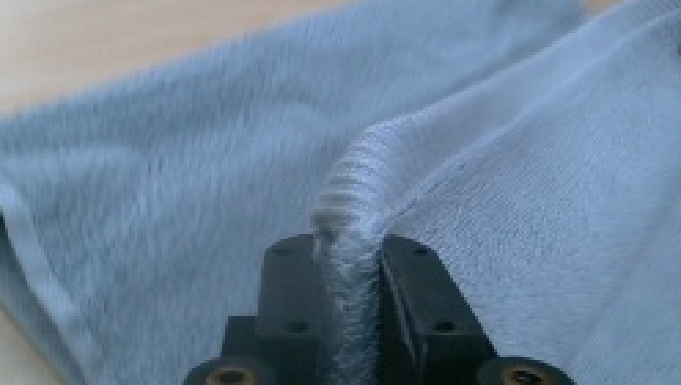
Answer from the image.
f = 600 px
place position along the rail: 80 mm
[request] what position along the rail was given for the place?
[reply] 80 mm
[request] Give me the depth of the spot at 20,229. Measure in metres. Format: JSON
[reply] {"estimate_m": 0.143}
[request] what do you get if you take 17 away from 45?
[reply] 45 minus 17 is 28.
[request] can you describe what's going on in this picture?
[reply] a black two-fingered gripper is pinching the edge of a soft blue-grey cloth that looks like a towel. the rest of the cloth is spread out on a light, wood-like surface. the picture is a bit blurry.
[request] depth of the spot at 12,298
Measure in metres. Format: JSON
[reply] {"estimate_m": 0.138}
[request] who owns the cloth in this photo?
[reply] can't tell from the photo
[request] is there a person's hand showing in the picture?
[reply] no, there isn't
[request] What depth does the camera see the hem at 352,207 at in metres? Format: JSON
[reply] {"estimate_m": 0.126}
[request] What's the additional depth of the spot at 196,20 compared with the spot at 34,166 in metres? Format: JSON
[reply] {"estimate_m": 0.084}
